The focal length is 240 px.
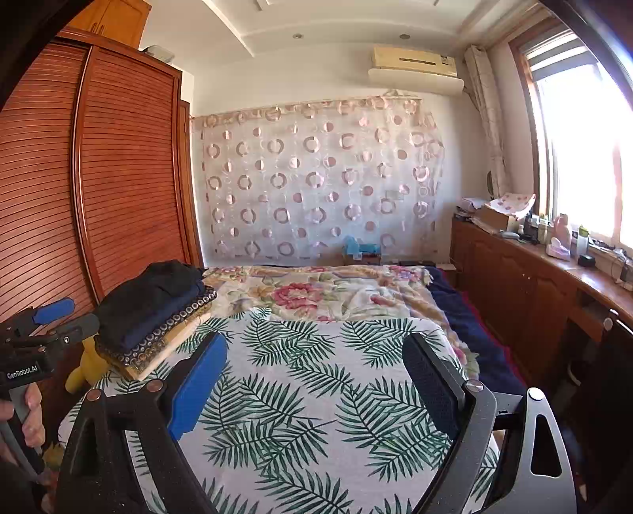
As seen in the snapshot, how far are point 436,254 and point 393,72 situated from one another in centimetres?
164.6

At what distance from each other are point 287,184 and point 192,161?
3.294 feet

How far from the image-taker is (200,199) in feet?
7.151

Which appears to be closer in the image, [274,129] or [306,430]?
[306,430]

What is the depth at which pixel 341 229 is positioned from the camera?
2155 mm

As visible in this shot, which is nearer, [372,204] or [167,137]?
[167,137]

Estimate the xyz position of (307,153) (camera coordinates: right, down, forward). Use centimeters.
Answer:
(-4.6, -101.7, 195.7)

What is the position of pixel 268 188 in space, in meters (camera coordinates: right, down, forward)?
(-0.388, -0.739, 2.093)

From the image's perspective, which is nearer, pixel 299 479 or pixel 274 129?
pixel 299 479

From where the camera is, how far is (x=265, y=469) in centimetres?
23.2

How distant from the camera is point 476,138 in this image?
1684mm

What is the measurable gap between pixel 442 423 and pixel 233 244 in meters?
2.390

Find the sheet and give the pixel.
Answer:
(316, 395)

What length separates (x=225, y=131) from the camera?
1.946 m

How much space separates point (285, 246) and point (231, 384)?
1.929 metres

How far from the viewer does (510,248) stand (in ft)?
3.910

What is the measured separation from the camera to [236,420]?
0.995 ft

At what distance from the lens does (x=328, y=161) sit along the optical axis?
1966 millimetres
